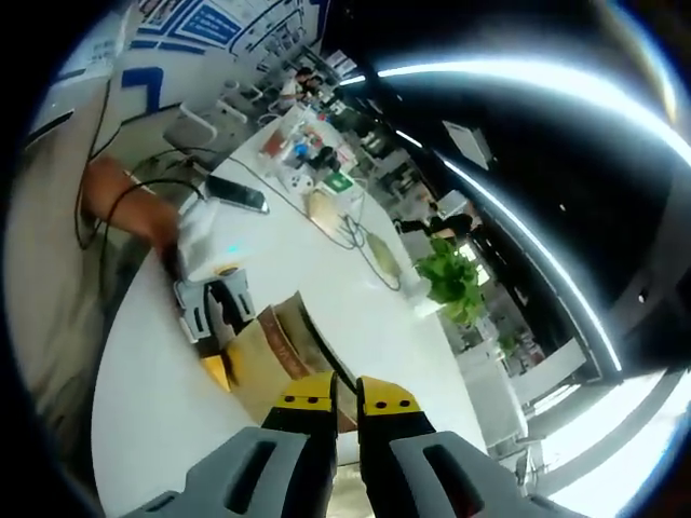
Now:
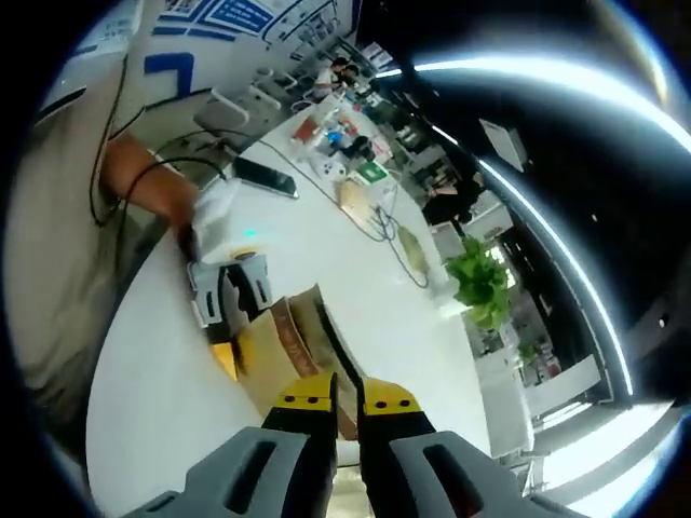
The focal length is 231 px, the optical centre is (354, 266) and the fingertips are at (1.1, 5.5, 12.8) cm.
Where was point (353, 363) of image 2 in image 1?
[342, 365]
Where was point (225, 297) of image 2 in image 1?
[211, 312]
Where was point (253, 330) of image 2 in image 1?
[240, 341]
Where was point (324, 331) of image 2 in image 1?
[309, 333]
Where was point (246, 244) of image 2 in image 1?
[229, 260]
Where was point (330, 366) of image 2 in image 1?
[318, 364]
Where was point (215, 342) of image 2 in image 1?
[205, 356]
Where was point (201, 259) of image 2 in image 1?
[187, 277]
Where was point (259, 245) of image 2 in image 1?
[240, 261]
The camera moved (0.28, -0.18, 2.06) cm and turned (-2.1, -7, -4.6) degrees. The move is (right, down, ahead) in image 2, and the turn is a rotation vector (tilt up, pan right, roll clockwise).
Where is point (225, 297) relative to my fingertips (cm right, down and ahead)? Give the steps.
In image 1: (211, 312)
Lens distortion: too large to triangulate
Depth by eye ≈ 25.7 cm
Right of the camera ≈ -16.5 cm
Down from the camera ≈ 3.9 cm
From the fingertips = (right, down, depth) − fingertips = (-16.5, 3.9, 25.7) − (1.1, 5.5, 12.8) = (-17.6, -1.6, 12.9) cm
Would closing now pinch that exact spot? no
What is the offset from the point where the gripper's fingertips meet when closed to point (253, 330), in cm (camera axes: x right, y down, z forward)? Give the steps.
In image 1: (240, 341)
Lens distortion: too large to triangulate
Depth by eye ≈ 18.6 cm
Right of the camera ≈ -9.1 cm
Down from the camera ≈ 5.8 cm
From the fingertips = (right, down, depth) − fingertips = (-9.1, 5.8, 18.6) − (1.1, 5.5, 12.8) = (-10.2, 0.3, 5.8) cm
Would closing now pinch that exact spot? no
